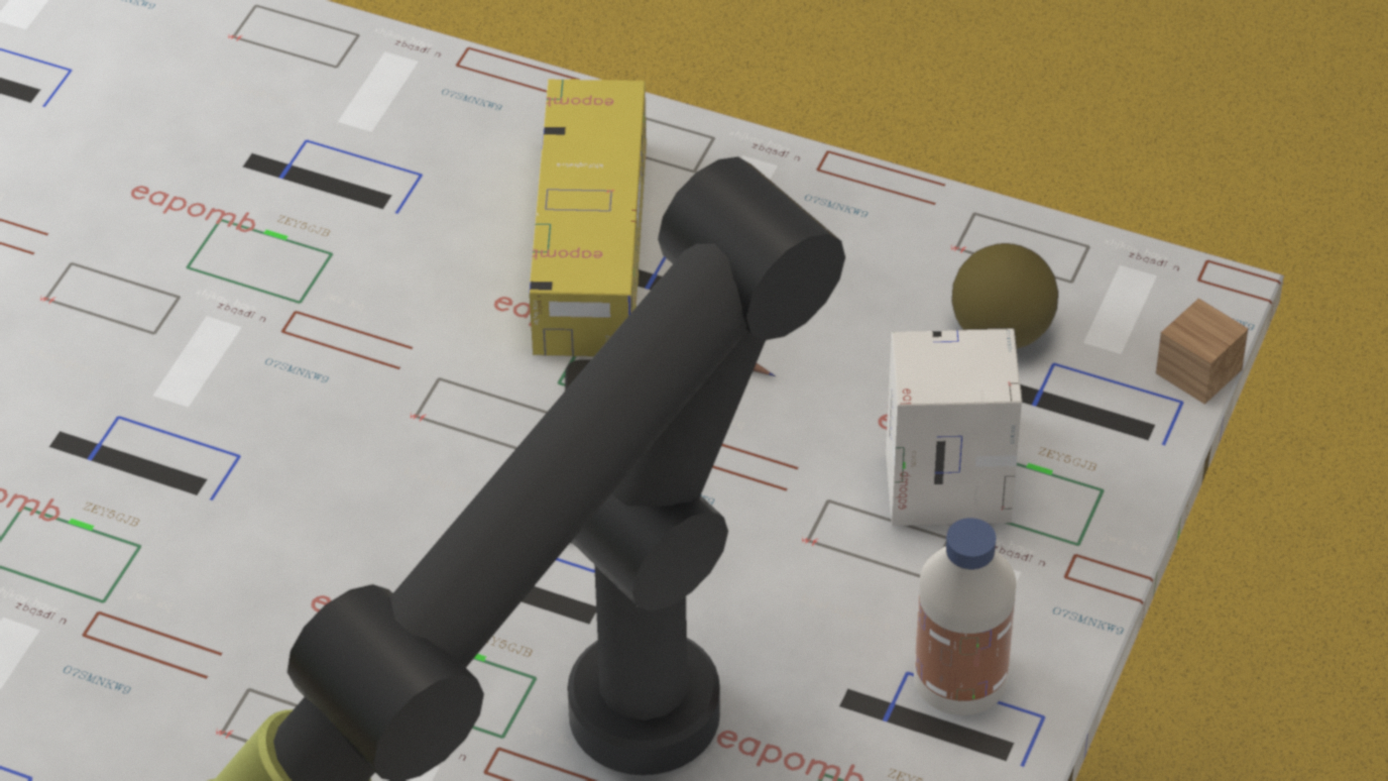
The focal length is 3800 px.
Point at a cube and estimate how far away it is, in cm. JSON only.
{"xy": [1202, 351], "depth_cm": 253.3}
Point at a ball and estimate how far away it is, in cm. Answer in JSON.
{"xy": [1005, 292], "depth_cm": 253.9}
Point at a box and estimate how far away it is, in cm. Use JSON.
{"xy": [587, 214], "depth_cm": 259.0}
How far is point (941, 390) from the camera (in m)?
2.407
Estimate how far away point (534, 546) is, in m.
2.043
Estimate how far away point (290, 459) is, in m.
2.532
